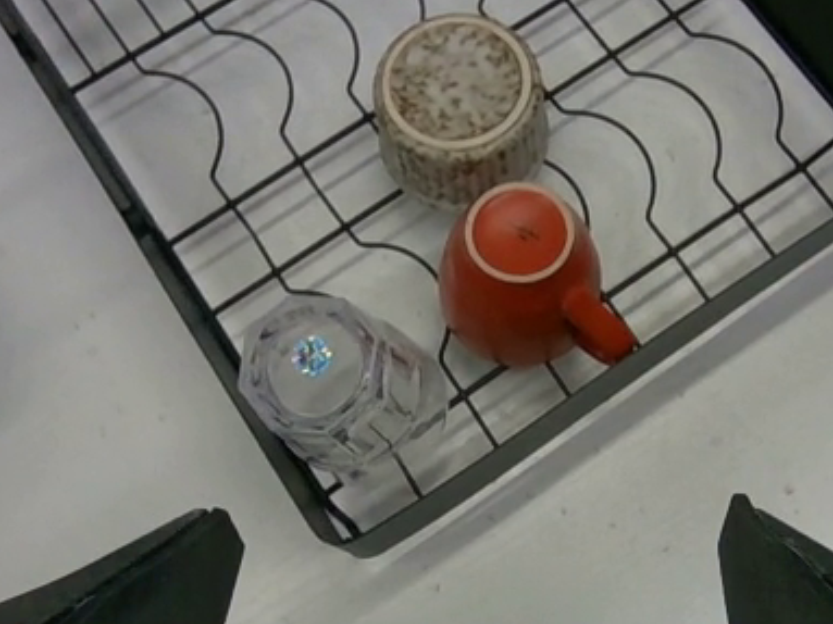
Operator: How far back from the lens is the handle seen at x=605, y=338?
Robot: About 30.5 cm.
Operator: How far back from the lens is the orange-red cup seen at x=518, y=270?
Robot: About 28.9 cm.
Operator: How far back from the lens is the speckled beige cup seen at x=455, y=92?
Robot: About 32.4 cm.
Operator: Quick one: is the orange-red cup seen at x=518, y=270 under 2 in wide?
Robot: No
